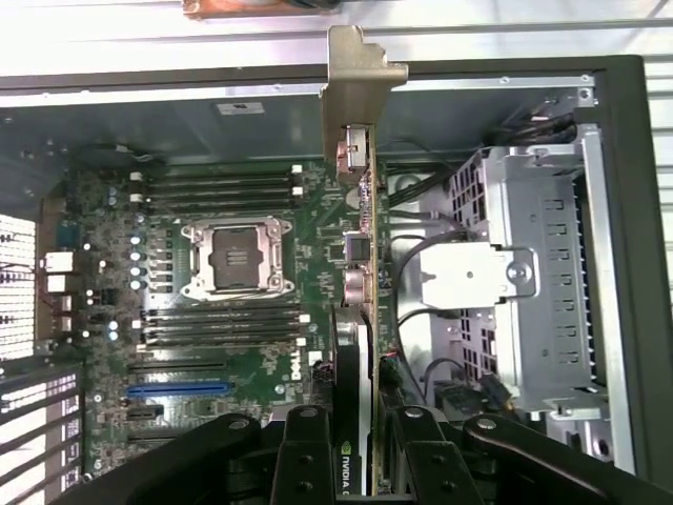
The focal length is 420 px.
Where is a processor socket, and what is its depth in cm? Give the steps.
Position in the image: (237, 253)
Endpoints: (190, 260), (280, 257)
Apparent span = √((280 − 190)² + (260 − 257)²) = 90 px
True span ≈ 8.3 cm
Distance from the camera = focal length × true span ÷ apparent span = 420 × 8.3 ÷ 90 = 38.7 cm
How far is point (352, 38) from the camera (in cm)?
12.6
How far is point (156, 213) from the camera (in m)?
0.387
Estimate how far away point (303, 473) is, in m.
0.078
